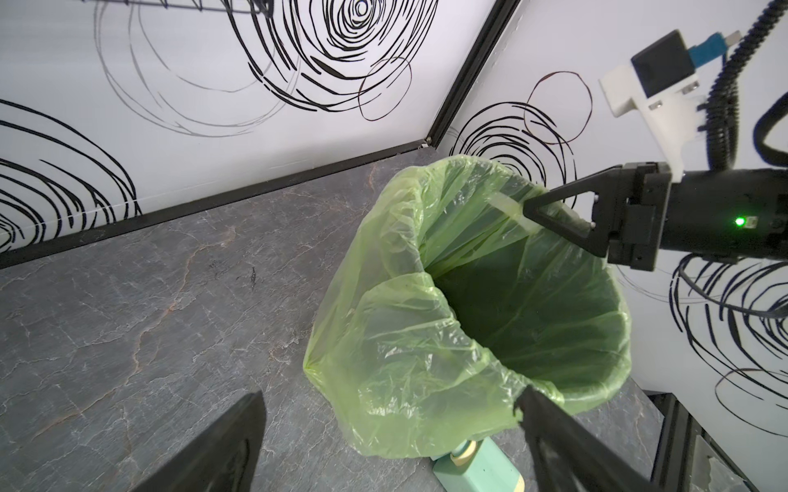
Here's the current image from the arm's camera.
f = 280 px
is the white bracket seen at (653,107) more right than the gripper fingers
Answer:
yes
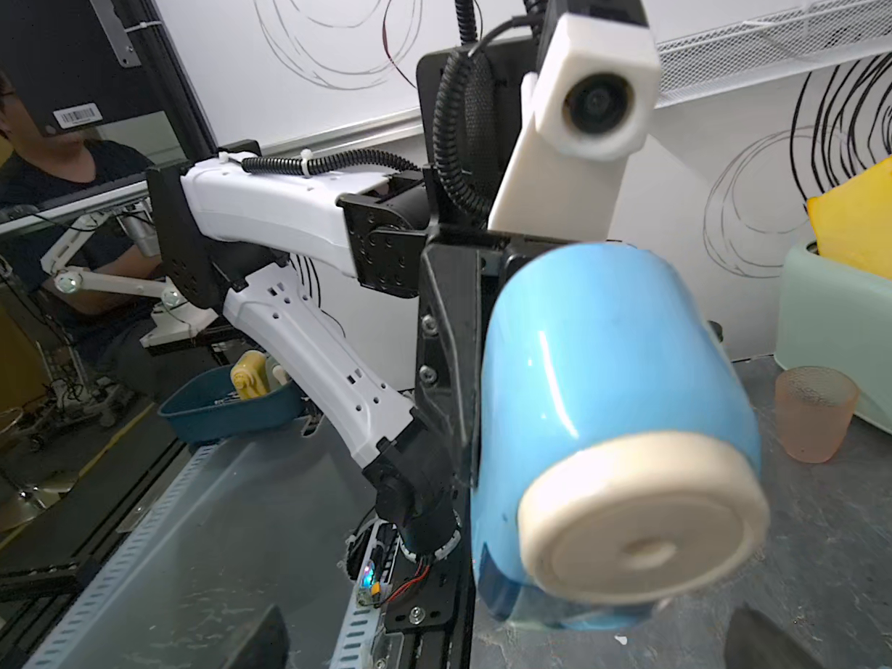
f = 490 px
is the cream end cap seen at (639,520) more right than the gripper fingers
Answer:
yes
